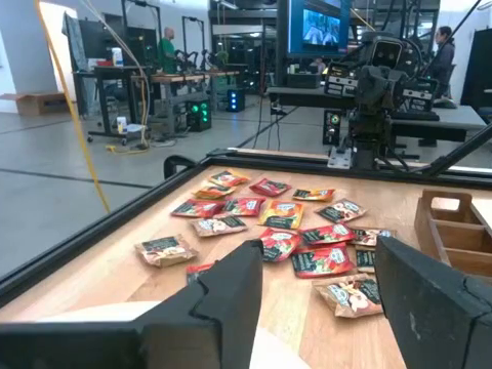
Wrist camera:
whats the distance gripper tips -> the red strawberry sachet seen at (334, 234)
~37.6 centimetres
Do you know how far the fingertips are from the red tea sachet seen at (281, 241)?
~35.1 centimetres
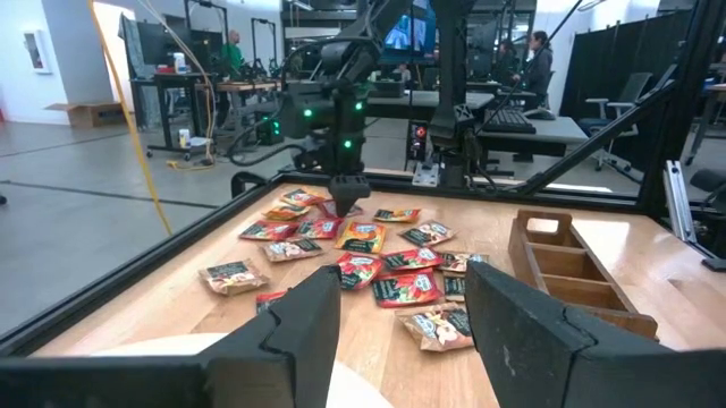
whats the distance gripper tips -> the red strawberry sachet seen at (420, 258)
~37.6 centimetres
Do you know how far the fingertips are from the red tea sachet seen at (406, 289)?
~32.0 centimetres
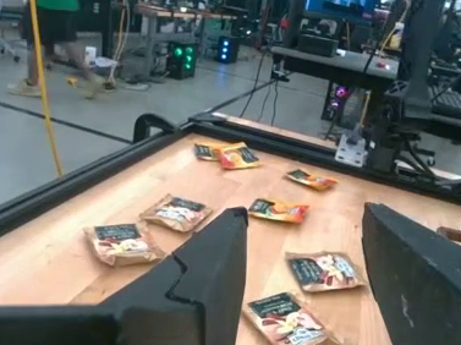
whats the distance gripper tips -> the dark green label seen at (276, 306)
~27.4 centimetres
